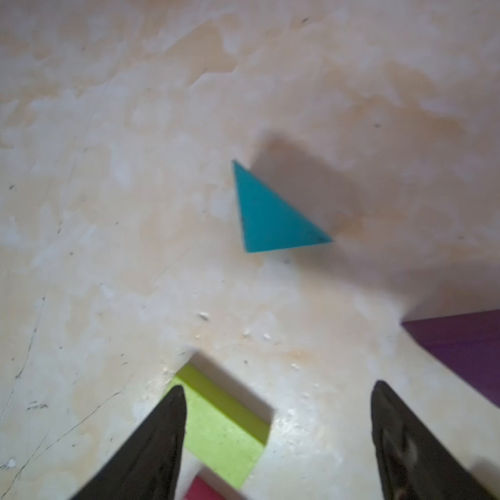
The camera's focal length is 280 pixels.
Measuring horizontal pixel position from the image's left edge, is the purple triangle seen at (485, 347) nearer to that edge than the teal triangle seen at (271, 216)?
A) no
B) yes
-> A) no
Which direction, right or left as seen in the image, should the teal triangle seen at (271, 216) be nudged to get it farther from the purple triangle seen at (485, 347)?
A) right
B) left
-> B) left
